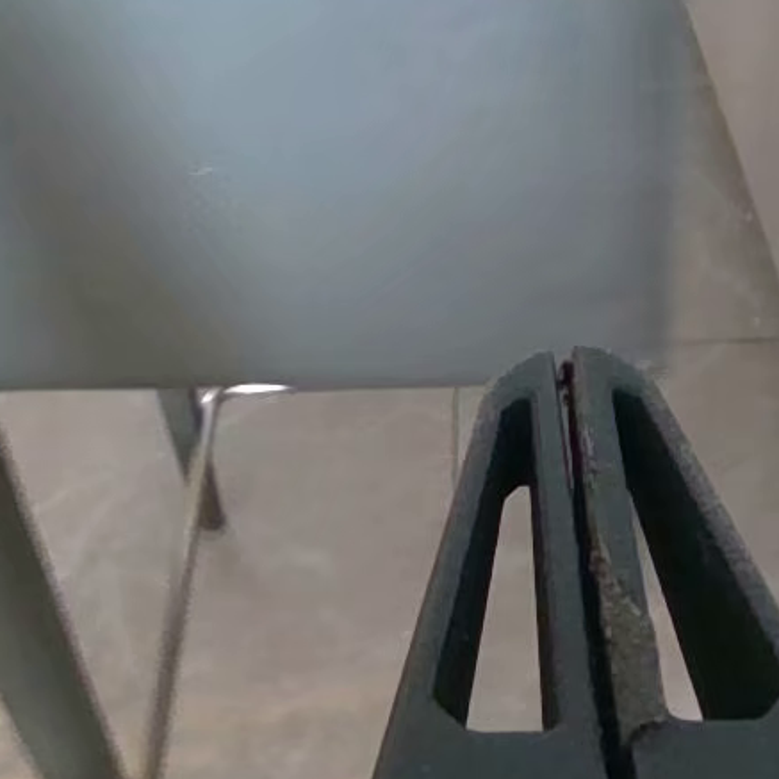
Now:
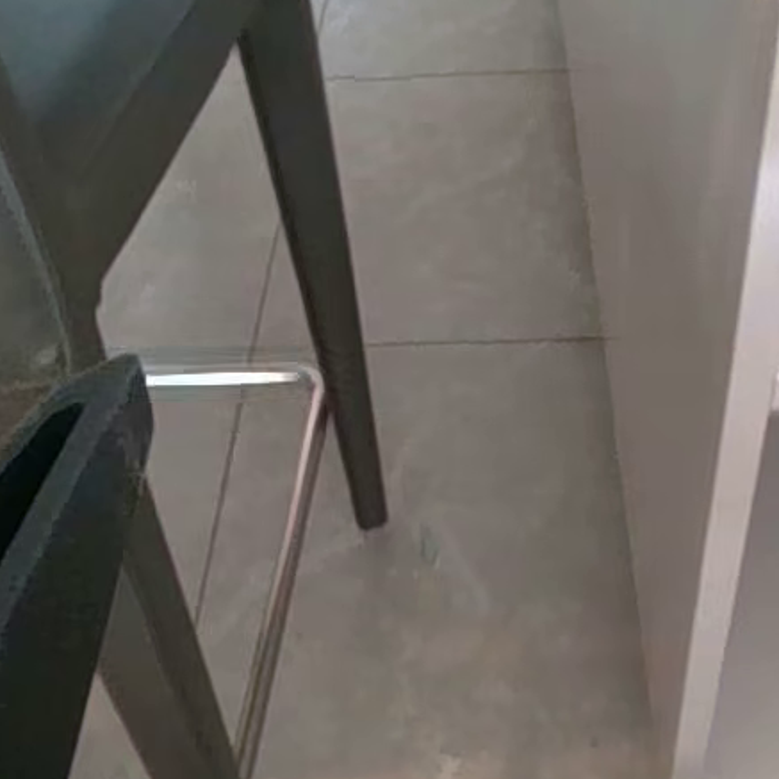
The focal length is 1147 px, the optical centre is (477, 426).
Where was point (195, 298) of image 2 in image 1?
hidden
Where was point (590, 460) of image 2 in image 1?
out of view
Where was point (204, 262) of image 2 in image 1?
hidden
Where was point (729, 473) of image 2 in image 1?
out of view
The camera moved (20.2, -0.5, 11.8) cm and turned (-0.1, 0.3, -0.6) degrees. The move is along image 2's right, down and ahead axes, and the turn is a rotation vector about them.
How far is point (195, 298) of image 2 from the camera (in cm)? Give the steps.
In image 1: hidden, so can't triangulate
Estimated depth ~ 124.0 cm
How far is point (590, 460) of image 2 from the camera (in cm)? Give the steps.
In image 1: out of view, so can't triangulate
Estimated depth ~ 102.8 cm
